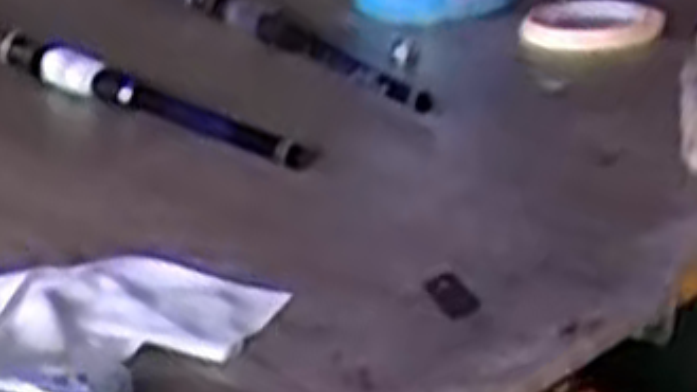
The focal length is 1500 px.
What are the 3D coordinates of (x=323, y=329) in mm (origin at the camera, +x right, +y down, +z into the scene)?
(-11, 57, 646)

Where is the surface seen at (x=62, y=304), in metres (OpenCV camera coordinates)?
(-0.130, 0.049, 0.674)

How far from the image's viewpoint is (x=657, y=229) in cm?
72.3

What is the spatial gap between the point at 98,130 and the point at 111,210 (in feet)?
0.572

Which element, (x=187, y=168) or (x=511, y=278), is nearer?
(x=511, y=278)

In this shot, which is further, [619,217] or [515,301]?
[619,217]

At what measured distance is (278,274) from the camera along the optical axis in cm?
70.6

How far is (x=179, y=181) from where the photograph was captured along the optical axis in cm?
80.7

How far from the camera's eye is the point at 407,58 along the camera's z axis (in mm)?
968

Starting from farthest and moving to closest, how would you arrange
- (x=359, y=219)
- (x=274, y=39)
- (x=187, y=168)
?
(x=274, y=39)
(x=187, y=168)
(x=359, y=219)

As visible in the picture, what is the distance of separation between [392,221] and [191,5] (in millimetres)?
445

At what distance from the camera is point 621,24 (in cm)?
99.8

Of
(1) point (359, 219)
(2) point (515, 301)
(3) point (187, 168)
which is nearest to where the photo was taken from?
(2) point (515, 301)

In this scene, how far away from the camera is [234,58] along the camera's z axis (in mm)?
1081

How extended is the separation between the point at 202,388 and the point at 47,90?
1.468ft

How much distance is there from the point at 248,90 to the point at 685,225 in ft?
1.420

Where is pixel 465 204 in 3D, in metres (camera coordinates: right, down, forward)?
(0.058, 0.004, 0.756)

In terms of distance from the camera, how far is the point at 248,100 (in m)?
1.094

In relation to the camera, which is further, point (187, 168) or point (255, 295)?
point (187, 168)

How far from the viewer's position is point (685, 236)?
719 mm

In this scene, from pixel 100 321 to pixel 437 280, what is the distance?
0.505 ft

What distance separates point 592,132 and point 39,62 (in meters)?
0.379

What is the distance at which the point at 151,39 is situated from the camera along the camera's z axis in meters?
1.174
